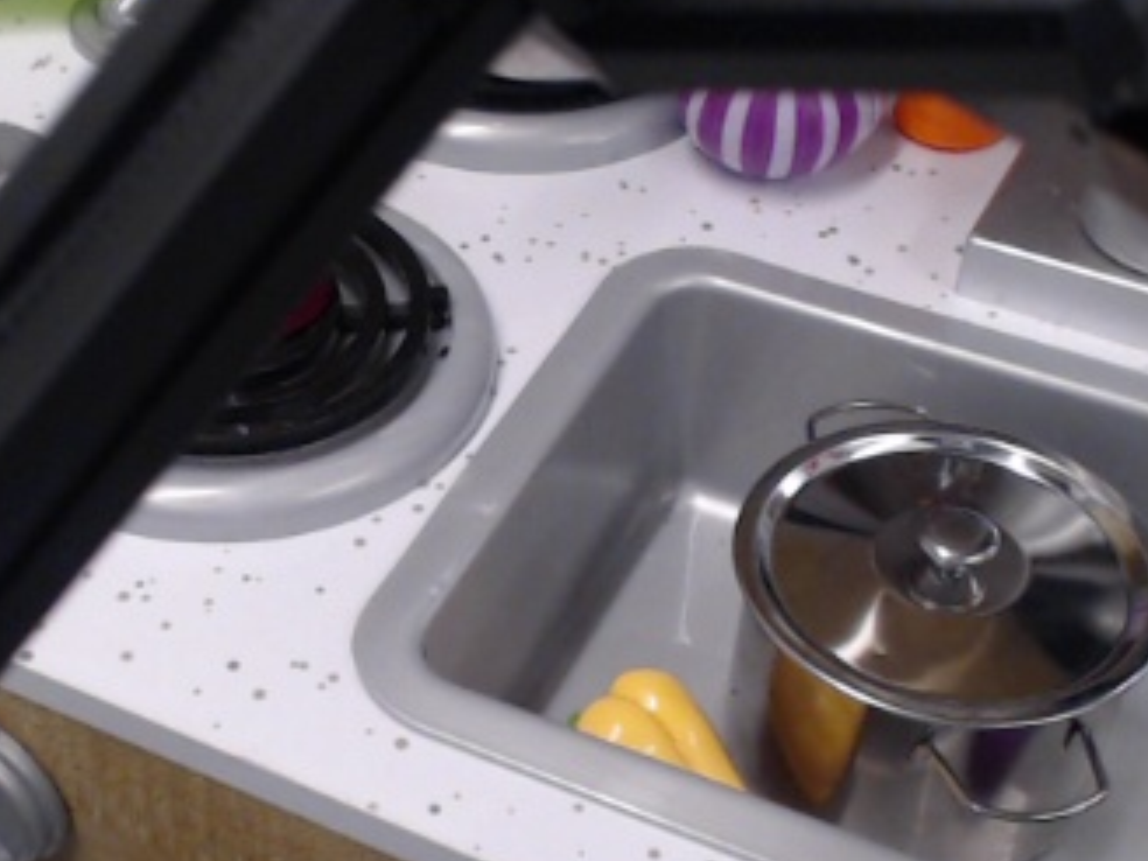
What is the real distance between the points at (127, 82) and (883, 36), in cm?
6.4
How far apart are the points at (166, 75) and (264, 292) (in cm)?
2.1
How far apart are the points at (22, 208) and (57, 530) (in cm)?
2.8
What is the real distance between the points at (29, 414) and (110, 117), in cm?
2.7
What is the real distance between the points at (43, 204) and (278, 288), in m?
0.022
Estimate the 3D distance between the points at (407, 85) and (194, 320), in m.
0.028
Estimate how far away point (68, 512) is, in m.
0.189
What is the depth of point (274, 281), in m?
0.189
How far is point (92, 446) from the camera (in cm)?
18.6
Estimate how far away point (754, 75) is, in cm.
18.7
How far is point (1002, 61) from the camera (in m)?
0.174
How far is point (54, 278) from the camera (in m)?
0.182
